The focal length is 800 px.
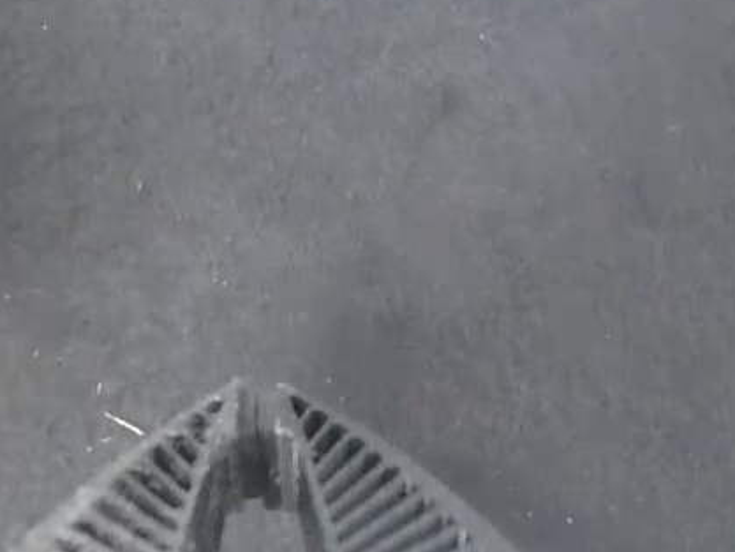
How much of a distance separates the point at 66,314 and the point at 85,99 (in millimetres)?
47

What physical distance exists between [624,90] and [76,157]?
11.7cm

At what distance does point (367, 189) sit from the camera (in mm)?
168

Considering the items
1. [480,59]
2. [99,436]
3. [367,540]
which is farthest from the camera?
[480,59]

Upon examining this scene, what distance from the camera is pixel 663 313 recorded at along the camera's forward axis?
164mm

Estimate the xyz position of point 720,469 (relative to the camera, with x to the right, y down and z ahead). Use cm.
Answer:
(6.7, 3.7, 15.7)

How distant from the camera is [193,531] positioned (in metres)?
0.098

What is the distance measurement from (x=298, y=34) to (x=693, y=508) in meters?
0.126

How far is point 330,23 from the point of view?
0.581 ft

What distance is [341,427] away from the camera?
12.0 centimetres

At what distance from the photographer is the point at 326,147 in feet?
0.558

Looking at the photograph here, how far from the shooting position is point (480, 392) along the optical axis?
0.159 metres

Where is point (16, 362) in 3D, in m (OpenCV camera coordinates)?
(-0.070, 0.017, 0.157)

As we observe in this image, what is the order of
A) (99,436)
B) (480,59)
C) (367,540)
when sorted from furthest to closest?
(480,59), (99,436), (367,540)

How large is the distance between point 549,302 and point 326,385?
4.8 cm

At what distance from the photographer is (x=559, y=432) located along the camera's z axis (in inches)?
6.20

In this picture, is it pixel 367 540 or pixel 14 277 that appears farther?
pixel 14 277

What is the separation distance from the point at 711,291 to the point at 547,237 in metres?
0.034

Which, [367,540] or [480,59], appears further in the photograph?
[480,59]

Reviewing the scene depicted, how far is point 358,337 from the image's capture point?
0.161 m

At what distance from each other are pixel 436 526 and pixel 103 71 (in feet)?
0.407

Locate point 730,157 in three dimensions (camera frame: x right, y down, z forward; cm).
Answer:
(7.5, -2.4, 17.2)
